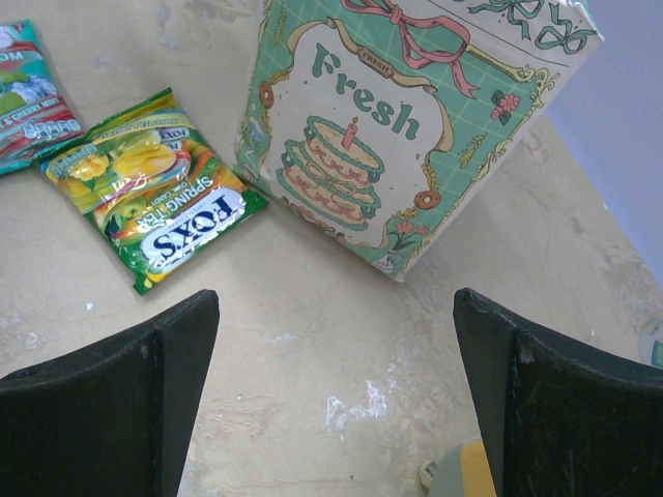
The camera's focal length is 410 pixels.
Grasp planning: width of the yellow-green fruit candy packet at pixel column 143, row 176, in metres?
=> 0.123m.
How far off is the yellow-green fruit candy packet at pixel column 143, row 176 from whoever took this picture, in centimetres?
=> 35.4cm.
